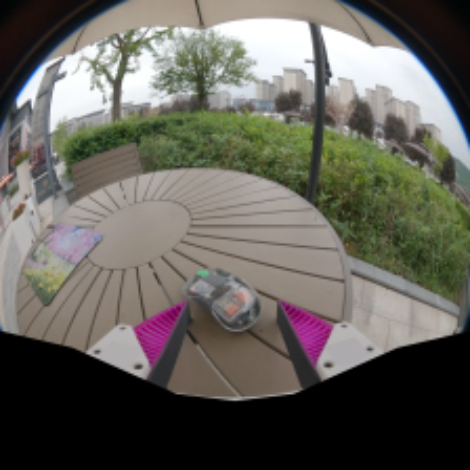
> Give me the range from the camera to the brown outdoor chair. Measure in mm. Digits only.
971
